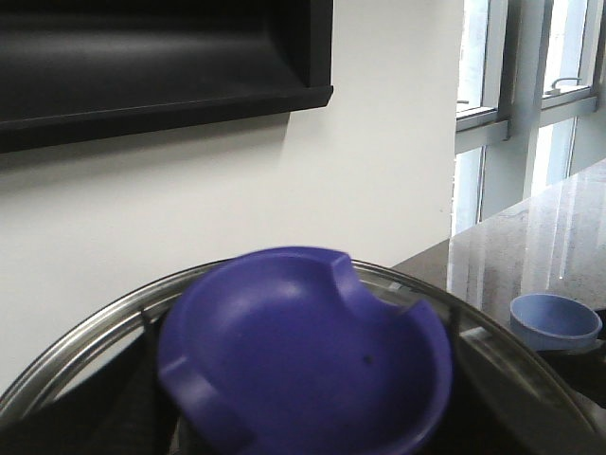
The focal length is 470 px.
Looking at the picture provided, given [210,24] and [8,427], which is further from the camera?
[210,24]

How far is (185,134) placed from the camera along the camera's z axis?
508mm

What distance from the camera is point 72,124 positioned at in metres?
0.369

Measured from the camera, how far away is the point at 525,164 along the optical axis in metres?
1.549

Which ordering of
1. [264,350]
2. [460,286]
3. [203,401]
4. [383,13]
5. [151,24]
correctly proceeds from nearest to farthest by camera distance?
[203,401], [264,350], [151,24], [383,13], [460,286]

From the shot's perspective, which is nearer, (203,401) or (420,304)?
(203,401)

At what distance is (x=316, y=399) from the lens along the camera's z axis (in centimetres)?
9.8

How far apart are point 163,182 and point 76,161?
0.089 meters

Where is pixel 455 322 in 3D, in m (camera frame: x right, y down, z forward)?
(0.035, 0.026, 0.108)

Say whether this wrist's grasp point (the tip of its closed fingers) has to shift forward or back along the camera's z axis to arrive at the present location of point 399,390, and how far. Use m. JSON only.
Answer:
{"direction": "back", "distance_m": 0.020}

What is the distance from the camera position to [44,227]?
437mm

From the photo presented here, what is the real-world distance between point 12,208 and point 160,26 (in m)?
0.213

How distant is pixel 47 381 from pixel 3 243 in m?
0.322

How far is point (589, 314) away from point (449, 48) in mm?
474

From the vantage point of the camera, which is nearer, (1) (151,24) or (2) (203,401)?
(2) (203,401)

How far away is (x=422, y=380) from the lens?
0.309 ft

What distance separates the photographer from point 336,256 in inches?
4.85

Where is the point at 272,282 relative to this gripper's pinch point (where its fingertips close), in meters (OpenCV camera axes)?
(-0.008, -0.014, 0.004)

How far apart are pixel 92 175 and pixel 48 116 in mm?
100

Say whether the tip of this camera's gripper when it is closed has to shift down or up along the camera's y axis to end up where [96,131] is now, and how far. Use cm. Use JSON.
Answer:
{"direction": "up", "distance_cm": 9.6}

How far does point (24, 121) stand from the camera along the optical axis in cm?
34.8

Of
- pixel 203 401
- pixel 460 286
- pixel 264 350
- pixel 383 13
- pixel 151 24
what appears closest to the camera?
pixel 203 401

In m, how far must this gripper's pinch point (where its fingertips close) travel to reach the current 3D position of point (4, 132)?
0.322

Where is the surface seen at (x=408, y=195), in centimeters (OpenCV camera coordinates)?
(17.9, -2.2, 79.4)

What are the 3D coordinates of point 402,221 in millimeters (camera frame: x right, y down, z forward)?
(170, 22, 798)

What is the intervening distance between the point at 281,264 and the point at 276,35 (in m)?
0.451

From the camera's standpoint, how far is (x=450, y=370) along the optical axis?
0.307ft
